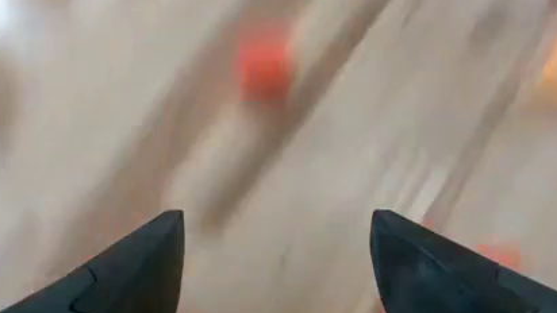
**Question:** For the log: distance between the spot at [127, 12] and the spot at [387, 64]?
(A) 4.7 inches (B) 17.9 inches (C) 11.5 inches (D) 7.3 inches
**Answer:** D

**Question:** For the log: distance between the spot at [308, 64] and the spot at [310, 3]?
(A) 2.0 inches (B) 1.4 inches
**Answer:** A

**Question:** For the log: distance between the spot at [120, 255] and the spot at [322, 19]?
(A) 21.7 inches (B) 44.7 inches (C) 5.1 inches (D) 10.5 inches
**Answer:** D

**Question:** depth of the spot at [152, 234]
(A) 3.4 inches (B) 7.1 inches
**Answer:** A

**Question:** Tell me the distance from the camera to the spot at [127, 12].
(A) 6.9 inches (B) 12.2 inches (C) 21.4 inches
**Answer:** B

